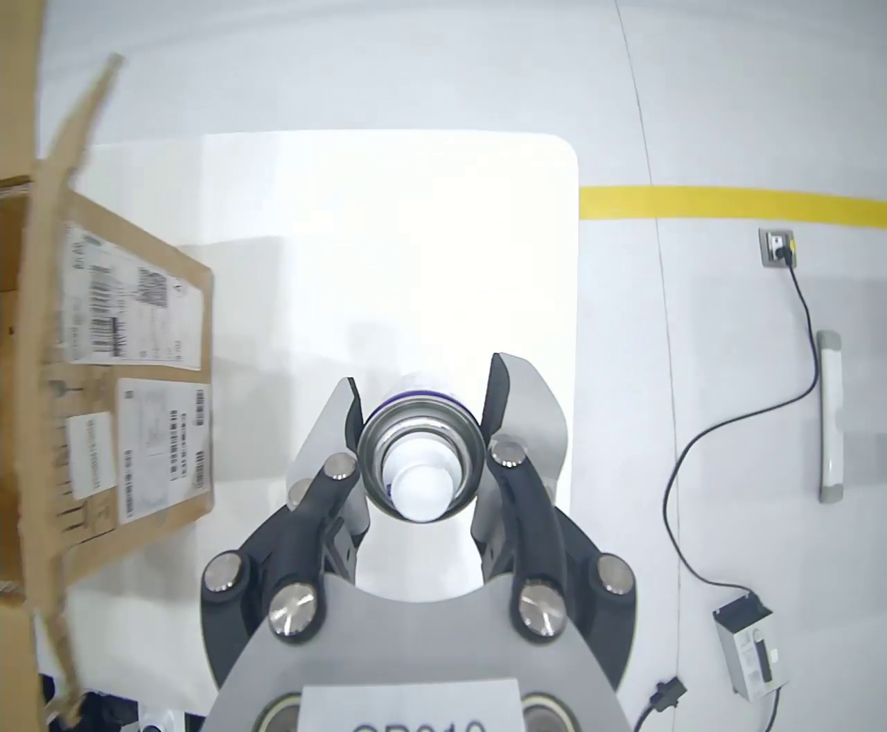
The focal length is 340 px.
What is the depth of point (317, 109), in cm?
95.0
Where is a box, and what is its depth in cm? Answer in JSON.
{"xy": [143, 293], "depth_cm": 22.7}
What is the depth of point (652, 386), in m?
0.839
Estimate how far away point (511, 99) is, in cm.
92.8
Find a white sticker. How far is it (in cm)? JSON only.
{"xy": [161, 418], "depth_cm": 24.5}
